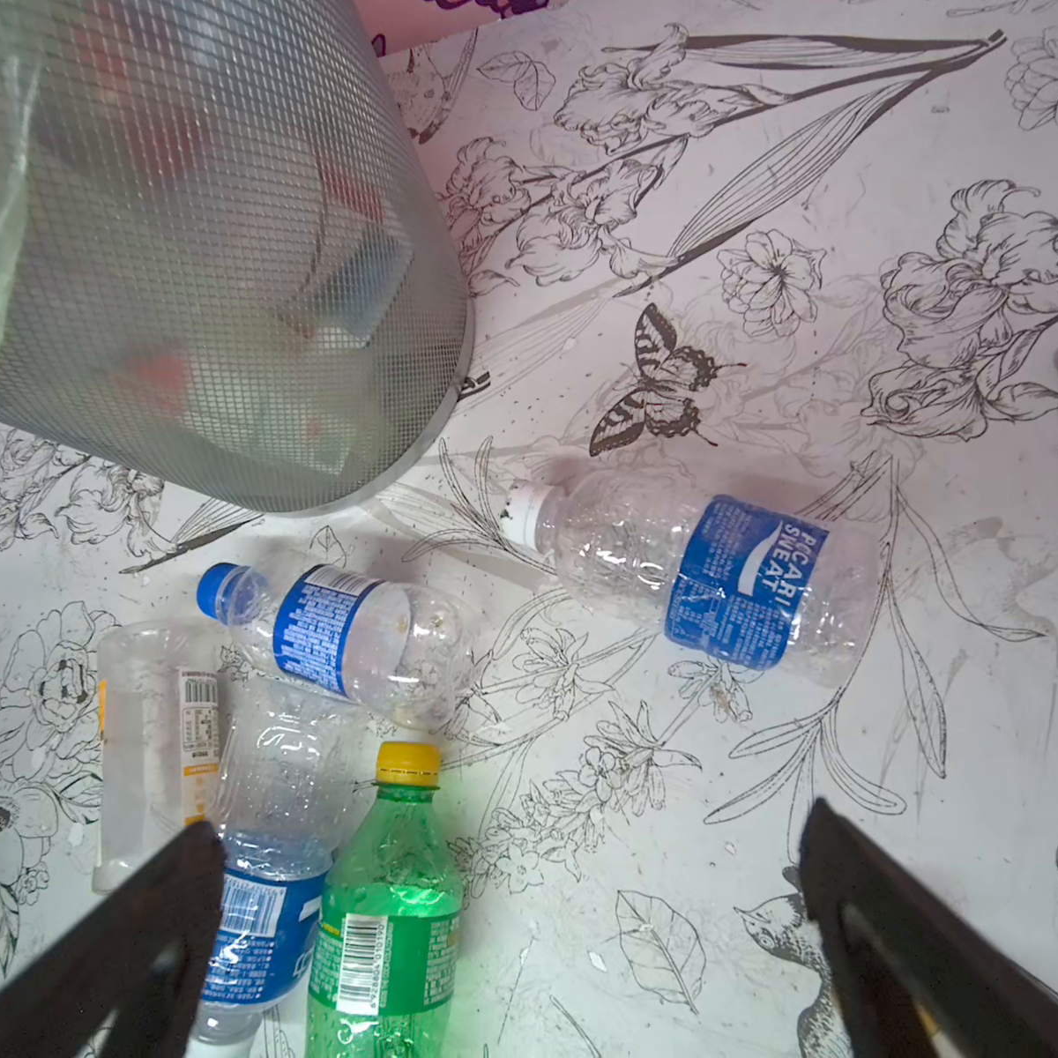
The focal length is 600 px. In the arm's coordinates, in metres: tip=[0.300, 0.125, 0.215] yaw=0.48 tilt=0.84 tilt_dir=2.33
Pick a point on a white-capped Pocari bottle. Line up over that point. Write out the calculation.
White-capped Pocari bottle: pixel (706, 578)
Going straight down, the gripper lands at: (641, 782)
Error right in the picture ≈ 0.037 m
Error up in the picture ≈ 0.075 m
Picture right, in the arm's axes = (cos(yaw), sin(yaw)) = (cos(0.48), sin(0.48)) = (0.887, 0.462)
Picture up, in the arm's axes = (-sin(yaw), cos(yaw)) = (-0.462, 0.887)
Move = error right · picture right + error up · picture up = 0.037 · (0.887, 0.462) + 0.075 · (-0.462, 0.887) = (-0.002, 0.084) m
Goal = tip + move = (0.300, 0.125) + (-0.002, 0.084) = (0.298, 0.209) m
Distance to move = √((-0.002)² + 0.084²) = 0.084 m
Already lined up (within 0.02 m)? 0.084 ≥ 0.02, so no
